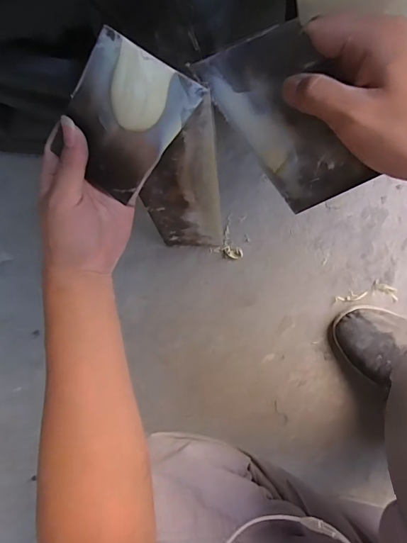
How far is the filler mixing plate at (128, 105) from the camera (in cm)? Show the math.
Edges: (166, 64), (90, 184)
Physical span ≈ 10.4 cm
Apparent span = √((166 - 90)² + (184 - 64)²) = 142 px
Focal length ≈ 400 px
Depth = focal length · physical span / apparent span = 400 · 10.4 / 142 = 29.3 cm
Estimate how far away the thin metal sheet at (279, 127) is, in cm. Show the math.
Edges: (242, 41), (351, 189)
Physical span ≈ 13.0 cm
Apparent span = √((351 - 242)² + (189 - 41)²) = 184 px
Depth = focal length · physical span / apparent span = 400 · 13.0 / 184 = 28.3 cm
